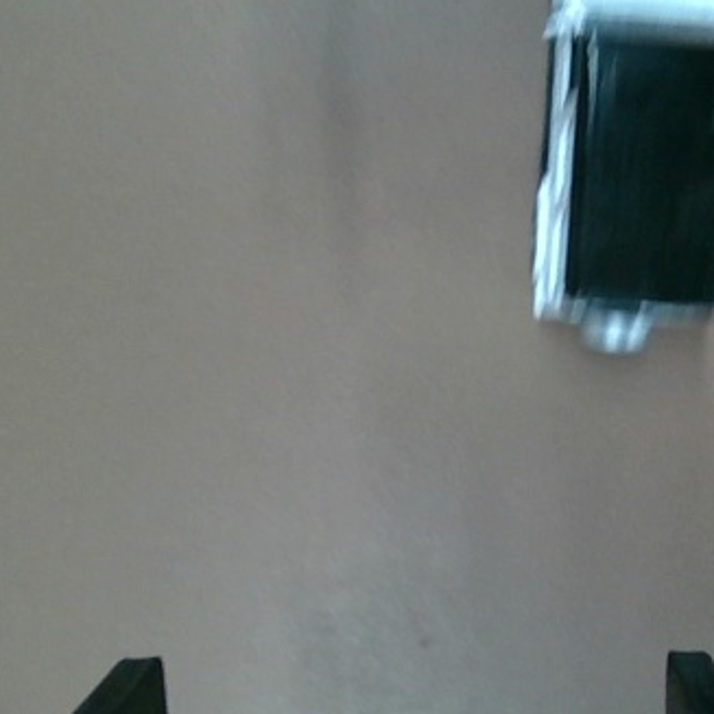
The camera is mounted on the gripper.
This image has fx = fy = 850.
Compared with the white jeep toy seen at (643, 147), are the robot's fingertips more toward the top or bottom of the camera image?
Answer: bottom
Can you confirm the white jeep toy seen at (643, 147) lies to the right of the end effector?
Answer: yes
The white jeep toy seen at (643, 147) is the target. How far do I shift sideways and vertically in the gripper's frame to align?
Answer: right: 5.3 centimeters, up: 11.0 centimeters
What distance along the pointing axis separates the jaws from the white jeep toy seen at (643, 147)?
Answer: around 6.1 centimeters
